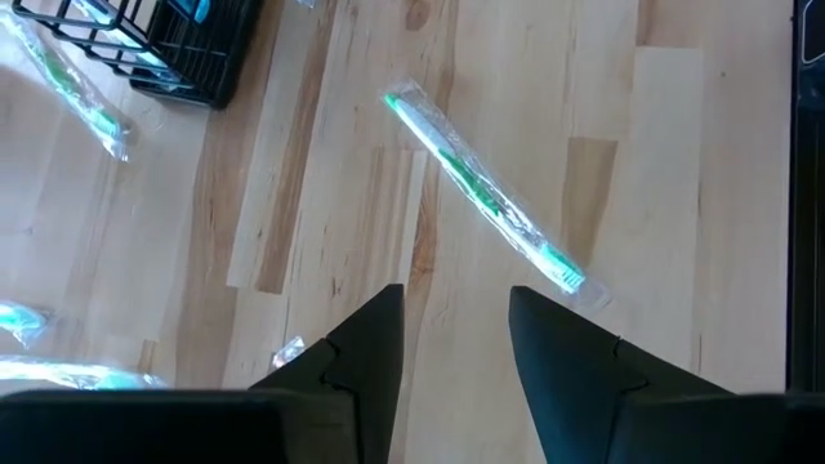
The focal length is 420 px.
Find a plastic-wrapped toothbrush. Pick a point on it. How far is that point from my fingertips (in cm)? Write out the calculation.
Where the fingertips would meet: at (453, 308), depth ≈ 11.0 cm
Plastic-wrapped toothbrush: at (417, 110), depth ≈ 29.4 cm
Forward = object depth − fingertip depth = 29.4 − 11.0 = 18.4 cm
Right of the fingertips ≈ -0.9 cm
Down from the fingertips ≈ -10.7 cm
Straight-line distance = √(forward² + right² + down²) = √(18.4² + (-0.9)² + (-10.7)²) = 21.3 cm
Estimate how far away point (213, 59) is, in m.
0.31
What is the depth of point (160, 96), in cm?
32.2
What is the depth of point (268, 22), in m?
0.33
